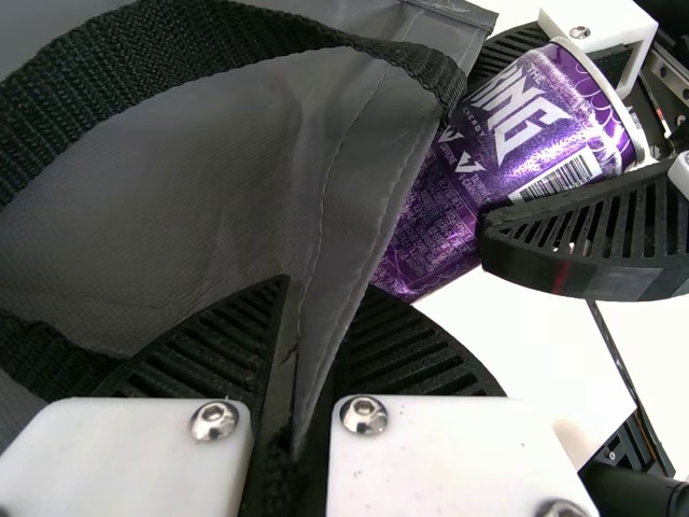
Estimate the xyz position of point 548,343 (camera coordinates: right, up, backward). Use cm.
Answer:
(21.8, -9.7, -44.5)

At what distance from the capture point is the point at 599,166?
0.479ft

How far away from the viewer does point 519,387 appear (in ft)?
1.35

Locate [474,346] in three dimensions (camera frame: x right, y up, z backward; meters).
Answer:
(0.123, -0.090, -0.398)

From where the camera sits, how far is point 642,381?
510mm

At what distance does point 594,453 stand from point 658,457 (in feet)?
0.40

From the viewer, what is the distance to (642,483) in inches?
15.35

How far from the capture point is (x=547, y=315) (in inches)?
17.85

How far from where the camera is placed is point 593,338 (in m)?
0.48

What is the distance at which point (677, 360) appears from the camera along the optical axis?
0.56 m

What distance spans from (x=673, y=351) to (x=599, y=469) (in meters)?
0.23

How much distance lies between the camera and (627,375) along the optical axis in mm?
498

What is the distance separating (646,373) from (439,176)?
525 millimetres

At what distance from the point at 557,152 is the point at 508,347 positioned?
31.3 centimetres

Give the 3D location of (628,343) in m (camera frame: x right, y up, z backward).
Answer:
(0.349, -0.112, -0.512)

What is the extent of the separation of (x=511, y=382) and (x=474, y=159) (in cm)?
32.3

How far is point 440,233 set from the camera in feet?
0.52
